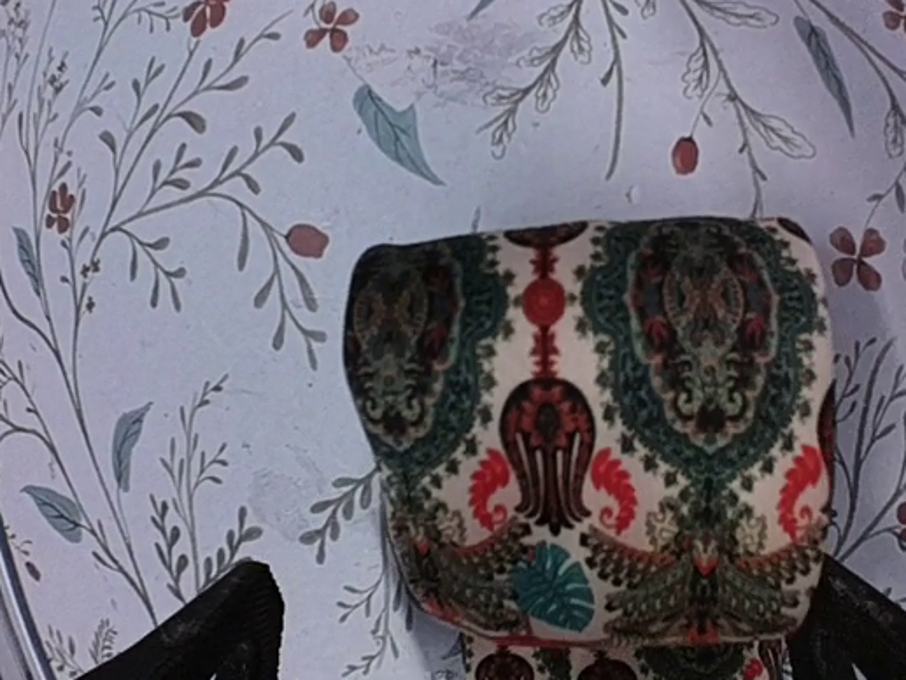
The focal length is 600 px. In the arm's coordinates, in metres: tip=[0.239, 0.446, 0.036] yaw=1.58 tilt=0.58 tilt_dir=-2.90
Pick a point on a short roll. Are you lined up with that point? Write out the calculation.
Short roll: pixel (593, 400)
Where the gripper would land: (532, 594)
Offset right in the picture ≈ 0.012 m
Offset up in the picture ≈ 0.036 m
Picture right, in the arm's axes = (cos(yaw), sin(yaw)) = (cos(1.58), sin(1.58)) = (-0.009, 1.000)
Picture up, in the arm's axes = (-sin(yaw), cos(yaw)) = (-1.000, -0.009)
Move = offset right * picture right + offset up * picture up = 0.012 * (-0.009, 1.000) + 0.036 * (-1.000, -0.009) = (-0.036, 0.012) m
Target = tip + move = (0.239, 0.446) + (-0.036, 0.012) = (0.203, 0.458) m
Length of the move = sqrt((-0.036)^2 + 0.012^2) = 0.038 m
Lined up (within 0.02 m)? 0.038 >= 0.02, so no
